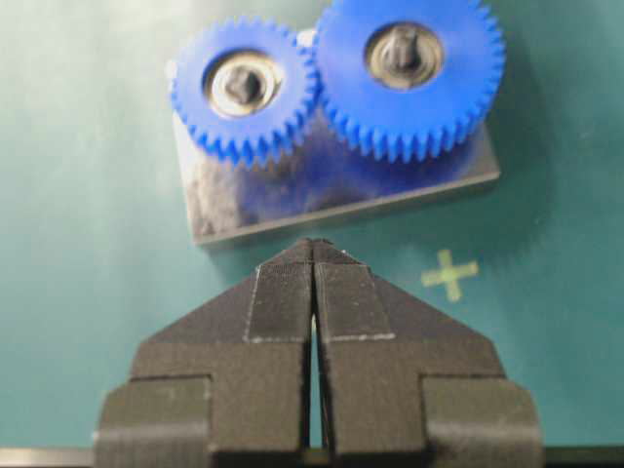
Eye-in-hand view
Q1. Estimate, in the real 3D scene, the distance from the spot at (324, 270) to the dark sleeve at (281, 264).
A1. dark sleeve not found

Q2. Would you say the teal table at (78, 293) sits under 160 mm away from the camera? (yes/no)
A2. no

Q3. So how far away from us is the larger blue gear in this picture?
A3. approx. 260 mm

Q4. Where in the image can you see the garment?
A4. not in this picture

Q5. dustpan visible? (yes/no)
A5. no

